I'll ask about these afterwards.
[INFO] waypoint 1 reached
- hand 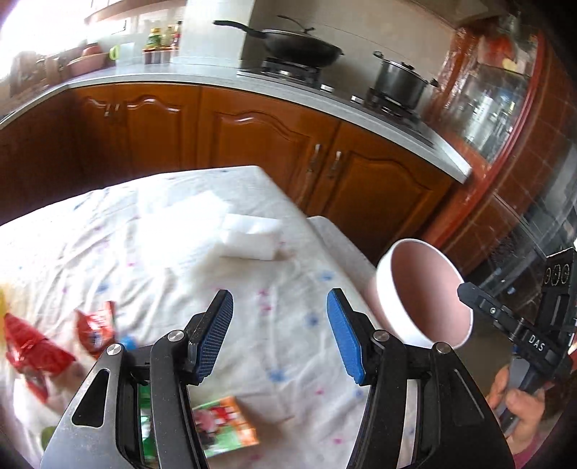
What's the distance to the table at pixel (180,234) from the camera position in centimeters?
25.4

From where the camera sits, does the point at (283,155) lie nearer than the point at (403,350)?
no

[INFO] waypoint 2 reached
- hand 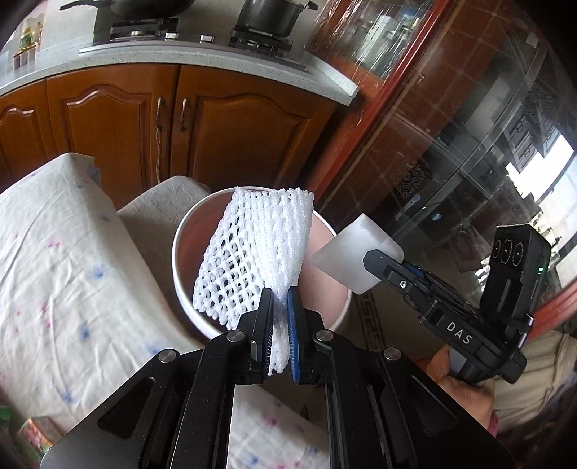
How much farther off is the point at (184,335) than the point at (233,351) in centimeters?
10.6

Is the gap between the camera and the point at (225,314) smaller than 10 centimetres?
no

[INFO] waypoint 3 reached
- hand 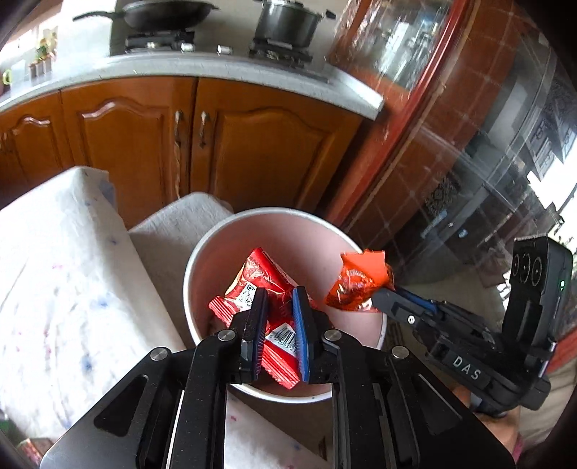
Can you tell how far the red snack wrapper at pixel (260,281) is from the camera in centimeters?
12.8

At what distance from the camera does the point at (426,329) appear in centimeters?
10.7

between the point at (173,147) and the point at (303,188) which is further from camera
point at (303,188)

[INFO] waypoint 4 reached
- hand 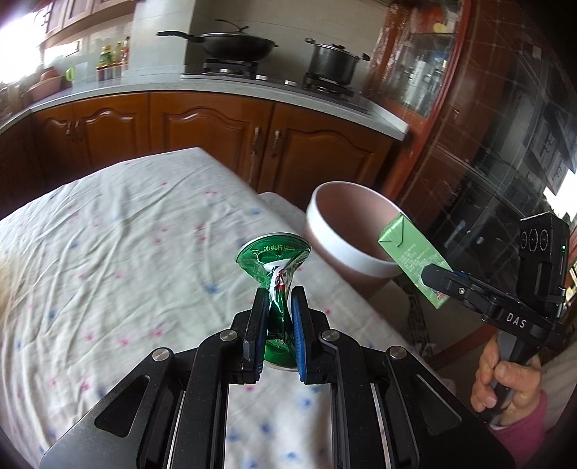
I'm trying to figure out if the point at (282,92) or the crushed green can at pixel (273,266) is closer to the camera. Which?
crushed green can at pixel (273,266)

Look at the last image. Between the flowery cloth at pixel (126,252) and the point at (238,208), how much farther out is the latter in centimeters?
9.0

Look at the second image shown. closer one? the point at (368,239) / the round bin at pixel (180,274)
point at (368,239)

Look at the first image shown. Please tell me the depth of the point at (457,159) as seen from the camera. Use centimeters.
56.2

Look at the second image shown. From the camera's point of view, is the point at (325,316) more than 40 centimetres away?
no

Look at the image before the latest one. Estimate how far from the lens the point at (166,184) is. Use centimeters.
64.1

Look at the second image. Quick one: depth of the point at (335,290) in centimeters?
26.0

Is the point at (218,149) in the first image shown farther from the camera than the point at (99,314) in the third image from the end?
yes

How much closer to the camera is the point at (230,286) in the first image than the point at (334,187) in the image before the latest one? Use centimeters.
53.6

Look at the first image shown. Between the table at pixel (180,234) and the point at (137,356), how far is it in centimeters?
20.6

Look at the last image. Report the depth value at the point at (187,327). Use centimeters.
18.2

